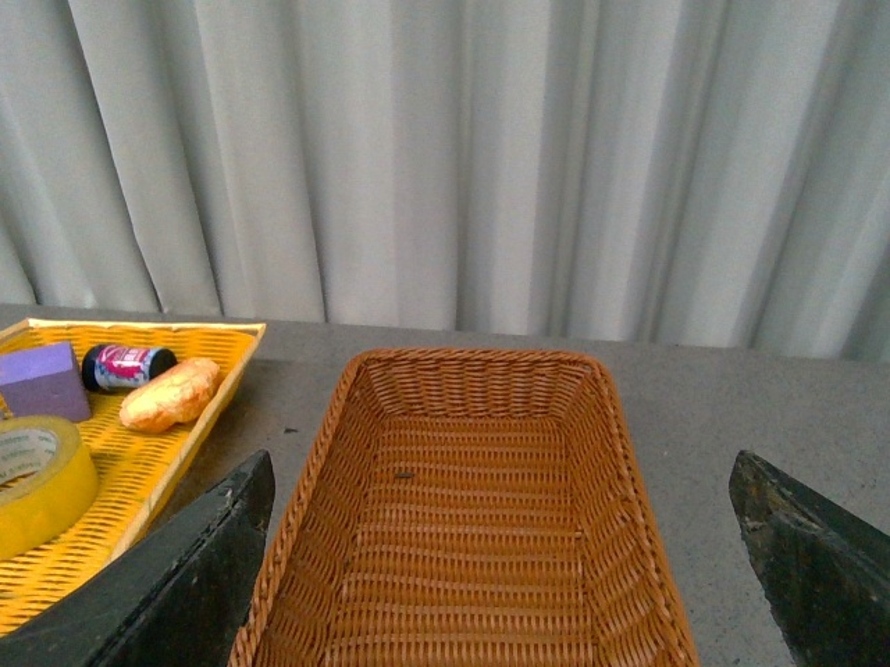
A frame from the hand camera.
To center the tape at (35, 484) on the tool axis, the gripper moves 313 mm left and 226 mm down.
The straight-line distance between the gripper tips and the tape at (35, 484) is 445 mm.
